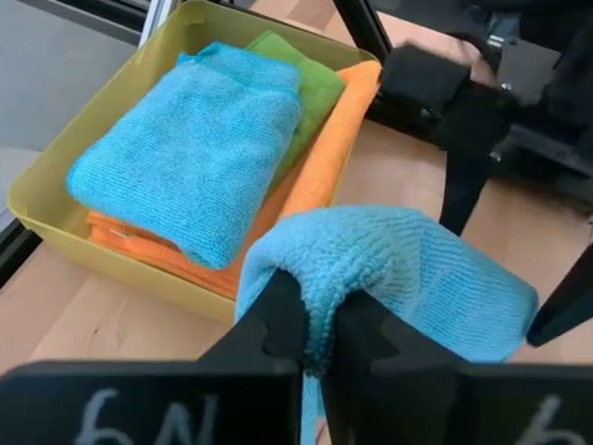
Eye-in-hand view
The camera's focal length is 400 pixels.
### Need the farther of the spot at [433, 273] and the spot at [38, 297] from the camera.
the spot at [38, 297]

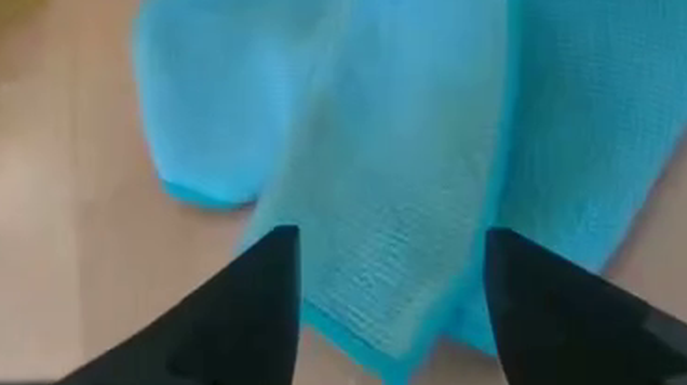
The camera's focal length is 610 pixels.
### Need the farther of the spot at [114, 192] and the spot at [633, 92] from the camera.
the spot at [114, 192]

